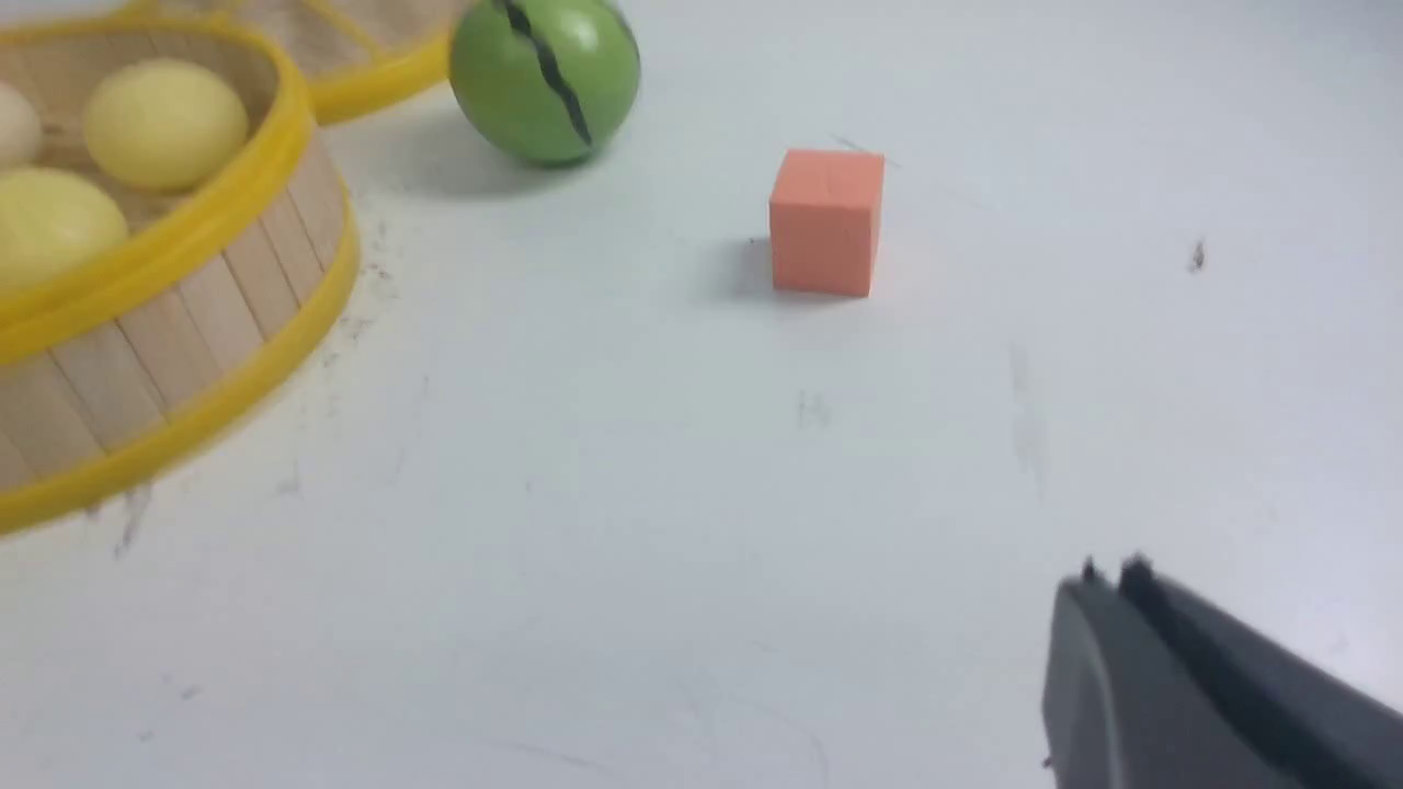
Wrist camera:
Can I get the width of the orange cube?
=> 36 mm
Where along the depth axis is the steamer basket at [162, 335], counting from the camera?
=> 293 mm
Estimate, in the real 3D scene, the distance from the orange cube at [825, 201] to the steamer basket at [162, 335].
=> 205 mm
What's the z-distance of the orange cube from the camera?
=> 321 mm
